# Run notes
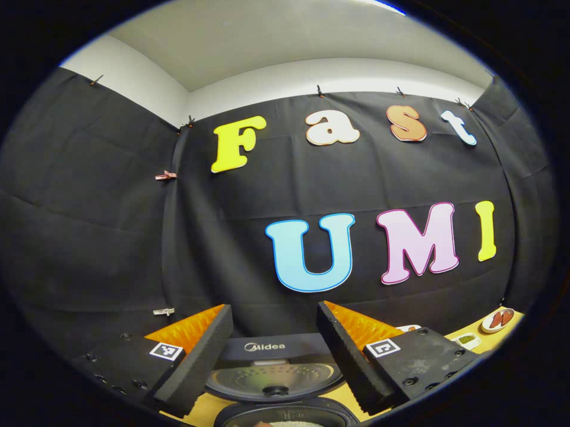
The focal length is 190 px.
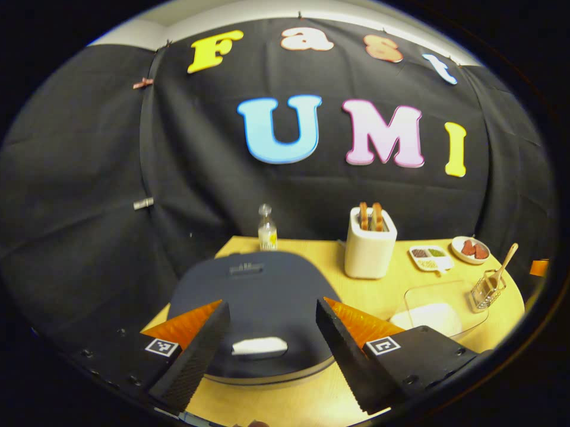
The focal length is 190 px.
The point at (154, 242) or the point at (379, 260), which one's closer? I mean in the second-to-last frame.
The point at (379, 260).

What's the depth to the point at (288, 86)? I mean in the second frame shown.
~59.0 centimeters.

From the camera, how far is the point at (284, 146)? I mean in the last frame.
~67.7 centimeters.

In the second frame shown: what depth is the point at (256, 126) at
~66.5 centimeters.

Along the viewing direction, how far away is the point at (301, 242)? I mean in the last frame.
~72.0 centimeters.

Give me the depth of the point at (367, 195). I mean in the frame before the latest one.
~65.4 centimeters.

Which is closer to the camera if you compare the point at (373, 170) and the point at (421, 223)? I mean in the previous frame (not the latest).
The point at (421, 223).

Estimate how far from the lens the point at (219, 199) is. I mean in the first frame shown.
~80.8 centimeters.

